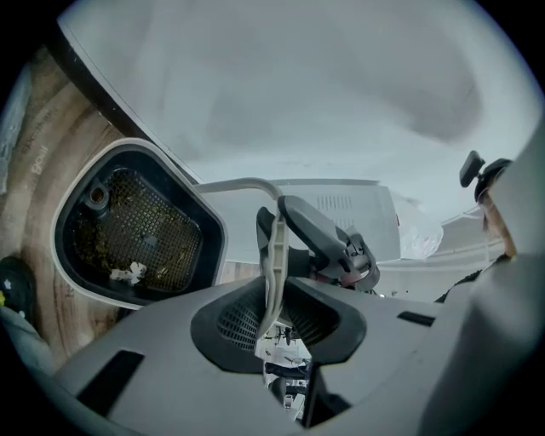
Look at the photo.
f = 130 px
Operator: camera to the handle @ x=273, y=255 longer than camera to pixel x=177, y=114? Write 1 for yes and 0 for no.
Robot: 0
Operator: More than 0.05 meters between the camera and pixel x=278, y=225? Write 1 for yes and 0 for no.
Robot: 1
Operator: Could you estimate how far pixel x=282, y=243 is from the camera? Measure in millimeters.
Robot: 111
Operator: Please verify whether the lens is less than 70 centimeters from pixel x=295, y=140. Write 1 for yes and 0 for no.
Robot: 1
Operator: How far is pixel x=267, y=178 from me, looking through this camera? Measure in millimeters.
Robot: 438
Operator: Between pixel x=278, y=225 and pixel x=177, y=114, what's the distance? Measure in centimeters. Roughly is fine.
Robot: 33
